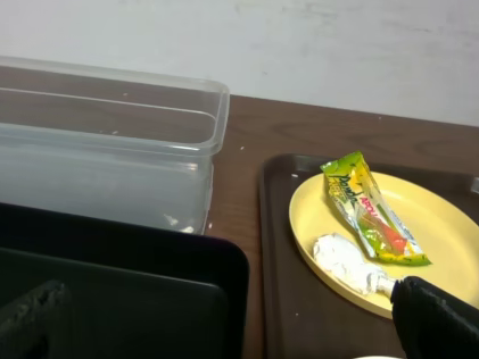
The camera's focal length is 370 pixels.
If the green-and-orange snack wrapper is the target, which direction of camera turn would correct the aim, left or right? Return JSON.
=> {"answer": "right"}
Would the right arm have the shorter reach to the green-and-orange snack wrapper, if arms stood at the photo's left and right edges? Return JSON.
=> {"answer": "yes"}
